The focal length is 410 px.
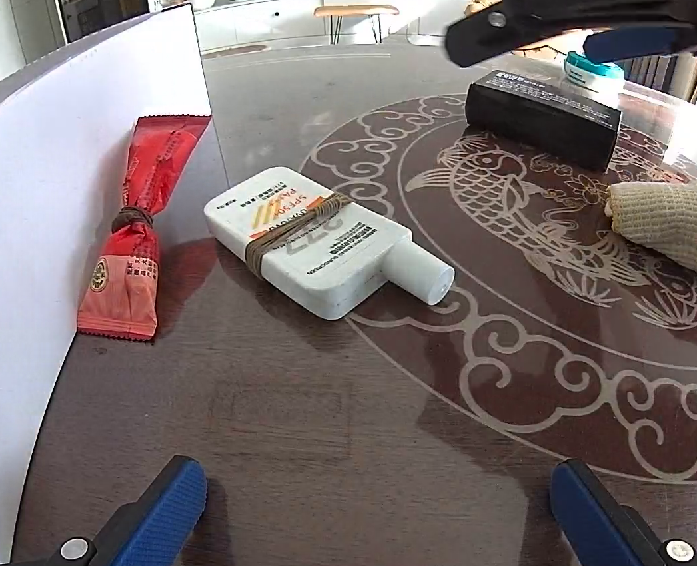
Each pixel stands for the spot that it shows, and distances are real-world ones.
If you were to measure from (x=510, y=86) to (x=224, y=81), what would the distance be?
0.962 feet

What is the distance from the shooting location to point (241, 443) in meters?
0.12

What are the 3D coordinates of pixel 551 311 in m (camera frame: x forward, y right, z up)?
(0.151, 0.081, -0.010)

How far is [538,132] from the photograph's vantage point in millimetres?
242

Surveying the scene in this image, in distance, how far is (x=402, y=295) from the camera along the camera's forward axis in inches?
6.28

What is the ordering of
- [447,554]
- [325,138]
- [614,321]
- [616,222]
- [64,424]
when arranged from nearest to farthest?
1. [447,554]
2. [64,424]
3. [614,321]
4. [616,222]
5. [325,138]

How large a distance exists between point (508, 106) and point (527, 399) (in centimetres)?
20.5

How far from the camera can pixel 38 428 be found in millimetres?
121

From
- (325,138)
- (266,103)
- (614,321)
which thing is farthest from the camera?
(266,103)

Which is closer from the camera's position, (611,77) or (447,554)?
(447,554)

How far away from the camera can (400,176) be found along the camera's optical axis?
223mm

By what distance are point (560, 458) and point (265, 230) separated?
13.8 cm

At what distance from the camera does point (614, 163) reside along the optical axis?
247 millimetres

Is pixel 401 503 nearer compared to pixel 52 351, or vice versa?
pixel 401 503

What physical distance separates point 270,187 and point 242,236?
3.6 cm

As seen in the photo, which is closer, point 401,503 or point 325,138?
point 401,503

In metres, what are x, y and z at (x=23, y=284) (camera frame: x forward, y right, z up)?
(0.122, -0.125, 0.005)

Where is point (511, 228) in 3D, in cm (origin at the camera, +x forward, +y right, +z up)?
(18.8, 7.8, 2.8)

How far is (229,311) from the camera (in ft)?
0.52

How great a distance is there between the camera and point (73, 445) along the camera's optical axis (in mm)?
119

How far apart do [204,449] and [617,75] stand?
524 mm

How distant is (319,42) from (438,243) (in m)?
2.77

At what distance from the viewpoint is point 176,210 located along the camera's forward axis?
216 mm
